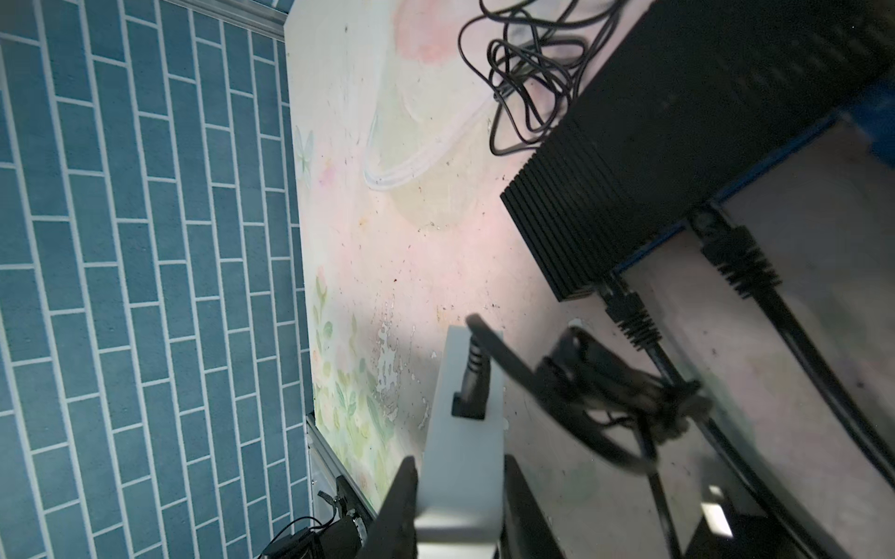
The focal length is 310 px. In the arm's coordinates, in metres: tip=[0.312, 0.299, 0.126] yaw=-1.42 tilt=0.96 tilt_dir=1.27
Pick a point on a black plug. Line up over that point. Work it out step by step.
Black plug: pixel (470, 386)
Spot straight below the gripper: (621, 383)
Error right in the image: about 0.006 m (measured parallel to the ground, though from here the point appears left of the landing spot)
Error up in the image: about 0.025 m
Image right, in the arm's axes = (cos(yaw), sin(yaw)) = (cos(-1.42), sin(-1.42)) = (0.150, -0.989)
Image up, in the arm's axes = (-sin(yaw), cos(yaw)) = (0.989, 0.150)
Move = error right * image right + error up * image up = 0.006 * (0.150, -0.989) + 0.025 * (0.989, 0.150) = (0.026, -0.002) m
Goal = tip + move = (0.312, 0.299) + (0.026, -0.002) = (0.338, 0.297) m
Distance to move = sqrt(0.026^2 + (-0.002)^2) = 0.026 m
Already lined up (within 0.02 m)? 0.026 >= 0.02, so no
